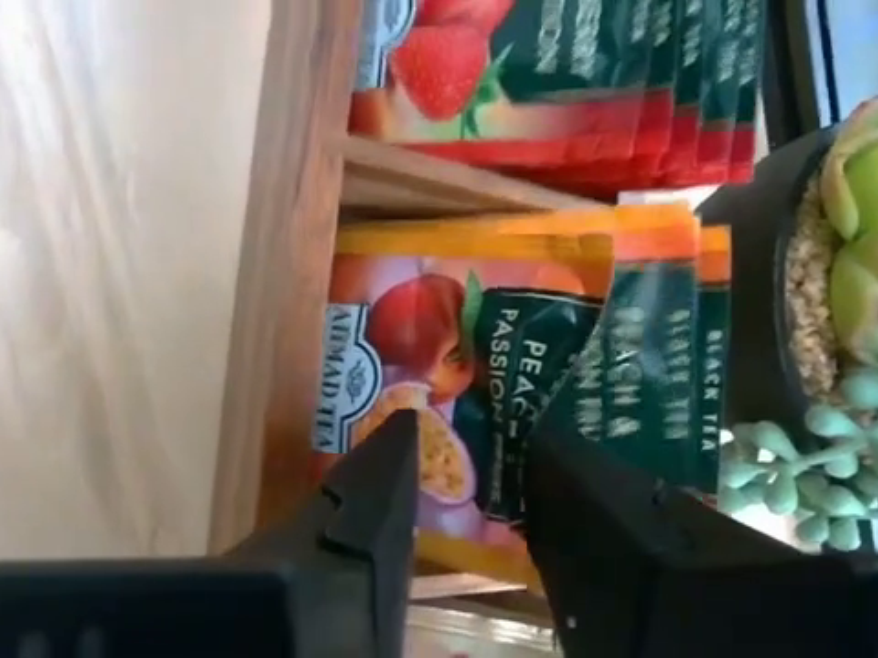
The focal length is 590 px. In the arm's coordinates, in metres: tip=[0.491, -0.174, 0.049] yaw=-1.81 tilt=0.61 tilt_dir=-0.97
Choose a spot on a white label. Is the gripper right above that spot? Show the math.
White label: at (350, 366)
Spot straight below the gripper: (476, 428)
Gap right in the image ≈ -0.019 m
Gap up in the image ≈ 0.012 m
Image right, in the arm's axes = (cos(yaw), sin(yaw)) = (cos(-1.81), sin(-1.81)) = (-0.237, -0.972)
Image up, in the arm's axes = (-sin(yaw), cos(yaw)) = (0.972, -0.237)
Move = gap right × image right + gap up × image up = -0.019 × (-0.237, -0.972) + 0.012 × (0.972, -0.237) = (0.016, 0.016) m
New position = tip + move = (0.491, -0.174) + (0.016, 0.016) = (0.507, -0.158) m
Length of the move = √(0.016² + 0.016²) = 0.023 m
Lined up (within 0.02 m)? 0.023 ≥ 0.02, so no
